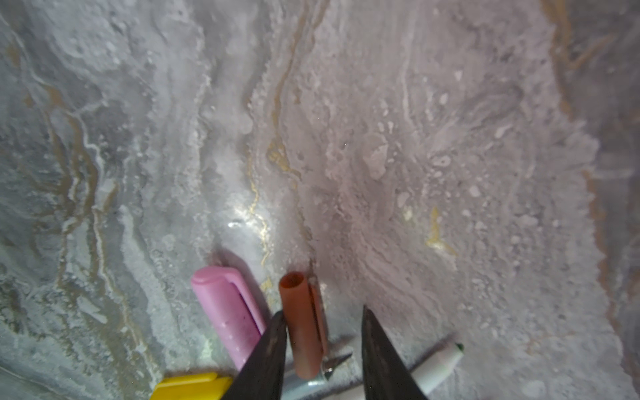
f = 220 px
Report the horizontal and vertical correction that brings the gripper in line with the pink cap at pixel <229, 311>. 3.5 cm to the left, then 1.0 cm up.
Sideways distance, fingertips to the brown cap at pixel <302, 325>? 0.7 cm to the left.
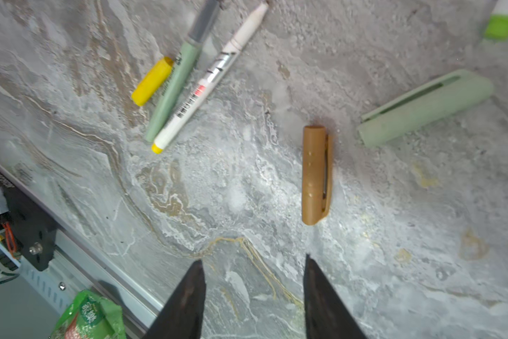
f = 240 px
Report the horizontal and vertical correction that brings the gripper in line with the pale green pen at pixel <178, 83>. 5.0 cm to the left, then 4.3 cm up.
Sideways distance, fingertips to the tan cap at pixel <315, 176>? 3.9 cm to the right.
